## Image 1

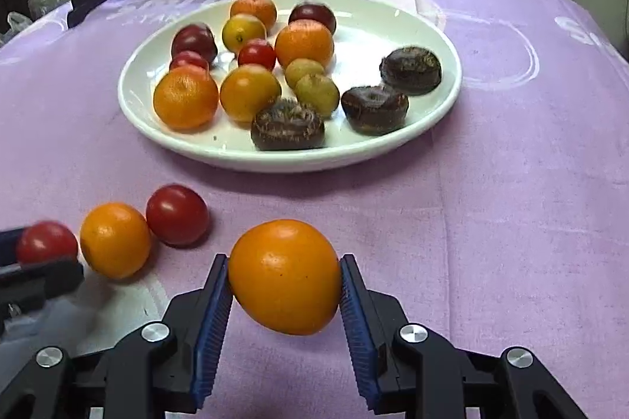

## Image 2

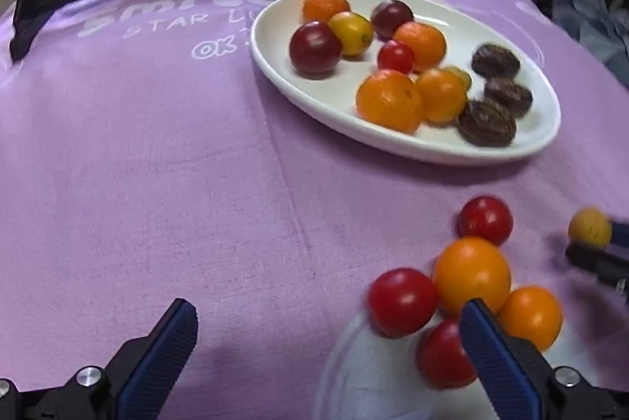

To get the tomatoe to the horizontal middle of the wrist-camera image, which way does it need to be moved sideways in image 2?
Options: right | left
left
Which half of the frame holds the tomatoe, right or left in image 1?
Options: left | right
left
